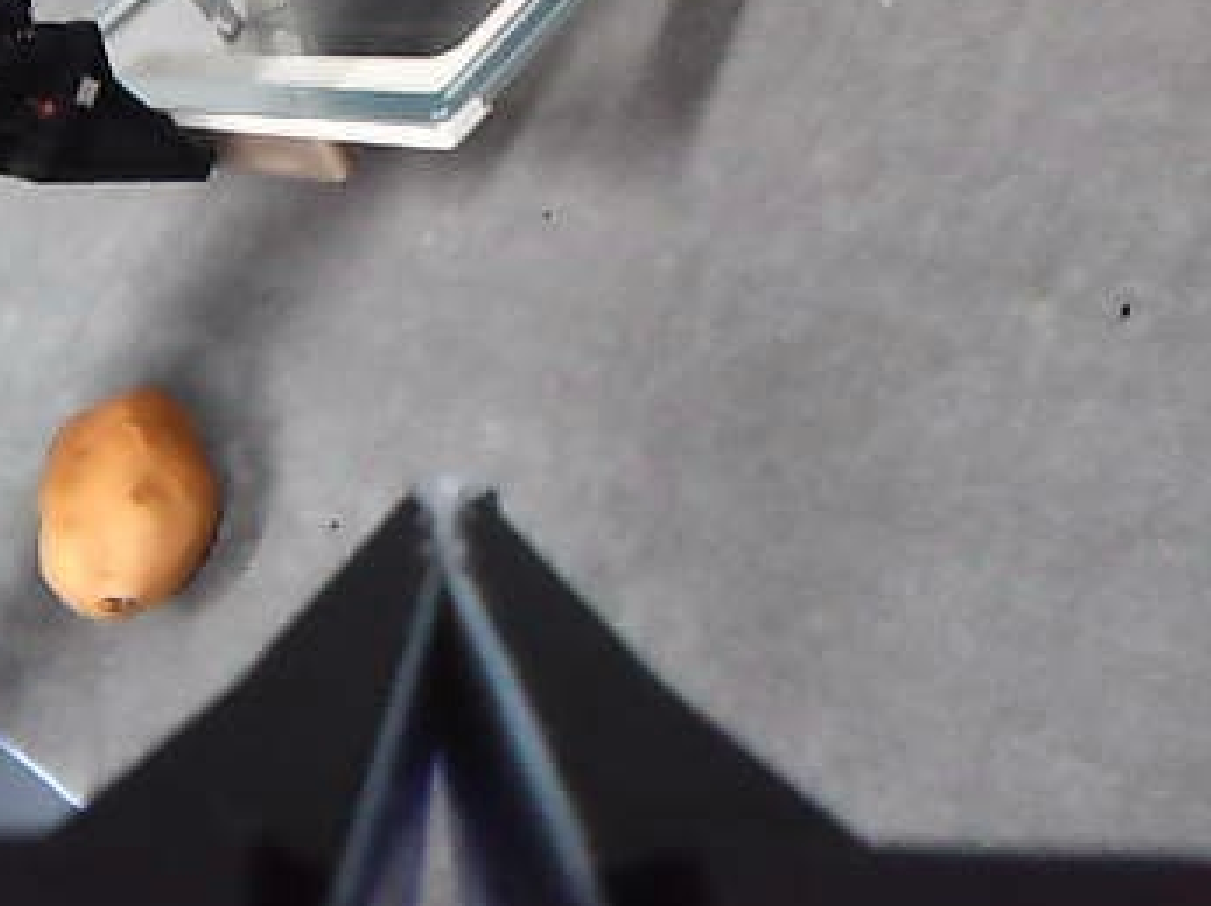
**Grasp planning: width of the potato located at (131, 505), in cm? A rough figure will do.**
7 cm

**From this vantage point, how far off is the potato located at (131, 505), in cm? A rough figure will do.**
56 cm

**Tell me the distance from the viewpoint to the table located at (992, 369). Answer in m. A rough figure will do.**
0.45 m

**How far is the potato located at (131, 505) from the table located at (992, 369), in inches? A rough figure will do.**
12 in

